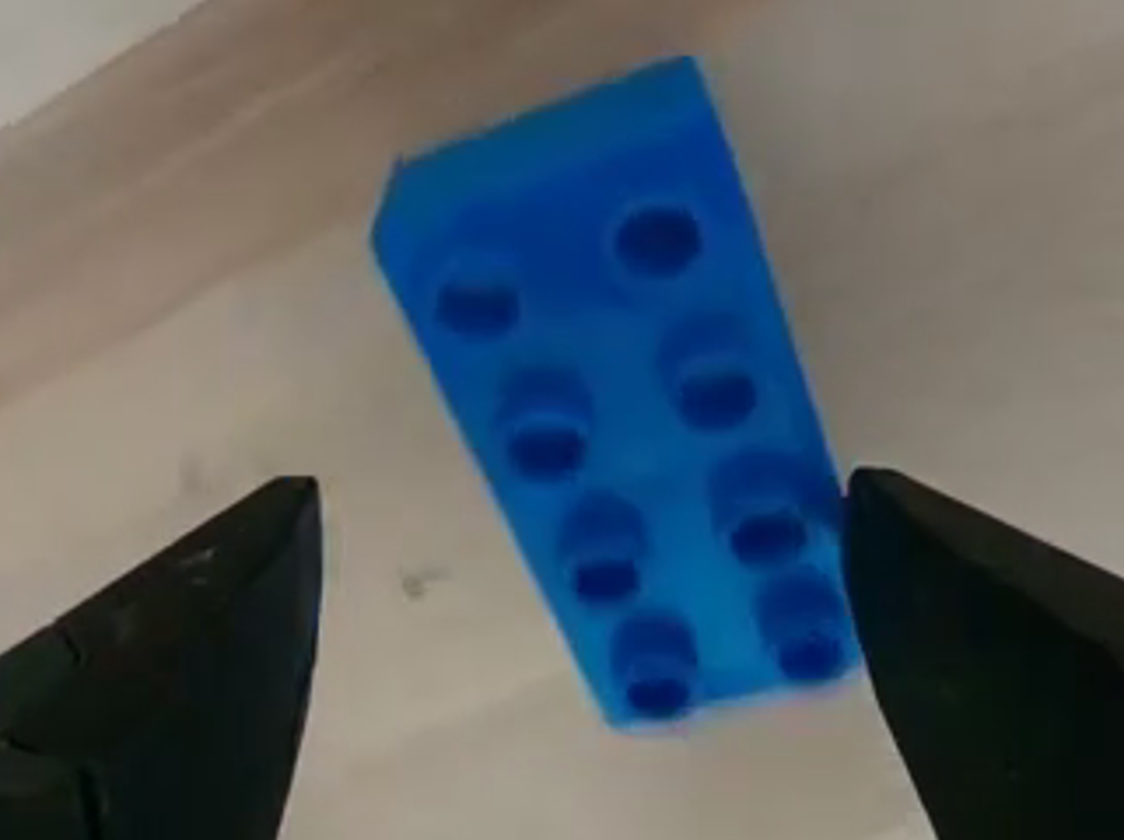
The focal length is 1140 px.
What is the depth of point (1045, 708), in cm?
7.3
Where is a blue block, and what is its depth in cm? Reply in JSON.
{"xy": [625, 390], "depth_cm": 10.7}
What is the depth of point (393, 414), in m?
0.139
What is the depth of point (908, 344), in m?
0.129
